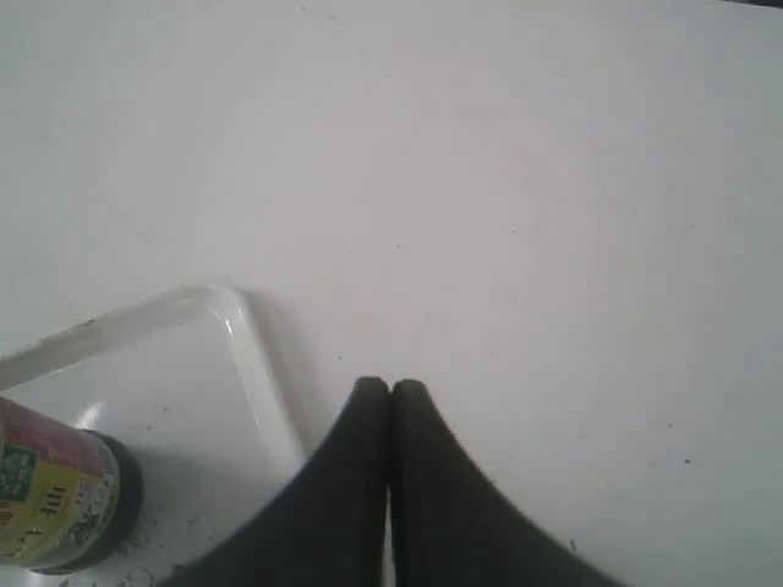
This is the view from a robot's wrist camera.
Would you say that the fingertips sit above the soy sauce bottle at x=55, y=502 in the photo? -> Yes.
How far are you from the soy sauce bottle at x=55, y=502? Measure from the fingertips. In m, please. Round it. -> About 0.18 m.
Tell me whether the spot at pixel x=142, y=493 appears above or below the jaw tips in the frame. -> The spot at pixel x=142, y=493 appears below the jaw tips in the frame.
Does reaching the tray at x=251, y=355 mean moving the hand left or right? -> Pretty sure it's left.
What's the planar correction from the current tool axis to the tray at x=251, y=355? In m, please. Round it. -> Move the gripper 0.08 m to the left and 0.09 m down.
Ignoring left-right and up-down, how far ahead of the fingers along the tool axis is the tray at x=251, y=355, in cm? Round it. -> 20 cm.
